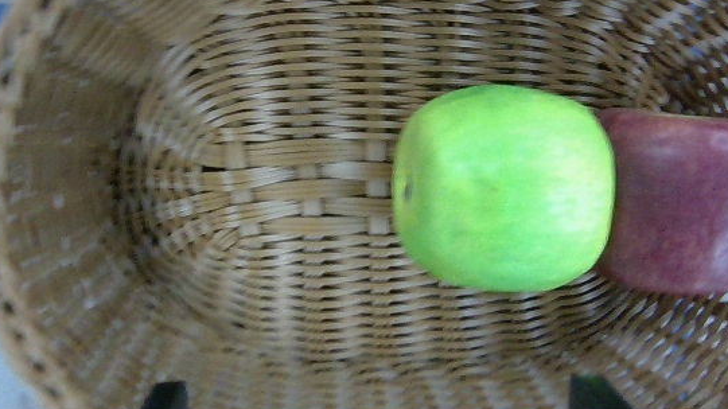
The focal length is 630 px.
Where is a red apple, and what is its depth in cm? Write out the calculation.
Position in the image: (682, 234)
Endpoints: (676, 115), (676, 293)
Apparent size = 293 - 115 = 178 px
Physical size ≈ 6.8 cm
Distance = focal length × physical size / apparent size = 630 × 6.8 / 178 = 24.1 cm
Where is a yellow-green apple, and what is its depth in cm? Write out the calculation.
Position in the image: (503, 176)
Endpoints: (393, 178), (612, 197)
Apparent size = √((612 - 393)² + (197 - 178)²) = 220 px
Physical size ≈ 7.8 cm
Distance = focal length × physical size / apparent size = 630 × 7.8 / 220 = 22.3 cm
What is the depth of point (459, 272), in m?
0.22
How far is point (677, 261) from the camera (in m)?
0.23
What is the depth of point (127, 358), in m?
0.25
